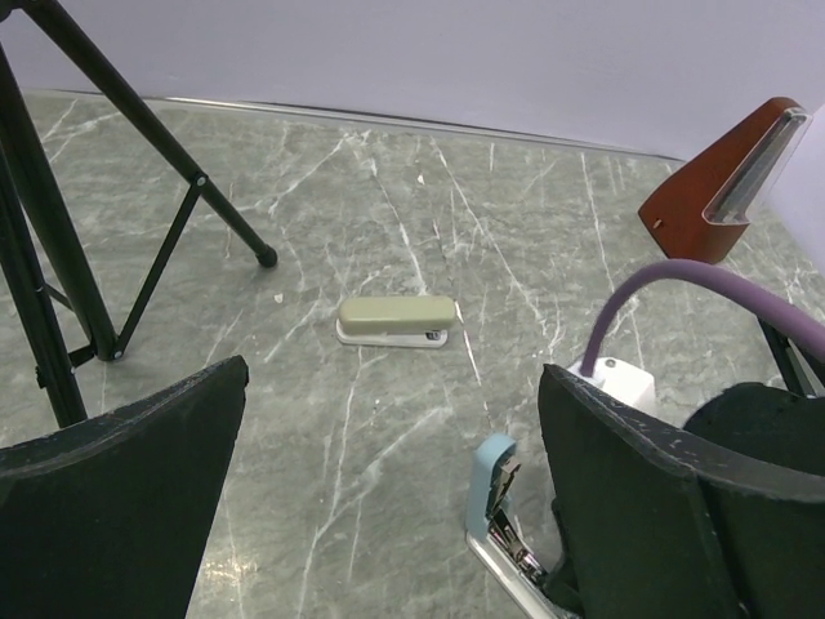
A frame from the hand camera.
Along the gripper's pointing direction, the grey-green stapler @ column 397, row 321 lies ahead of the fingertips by 19.4 centimetres.
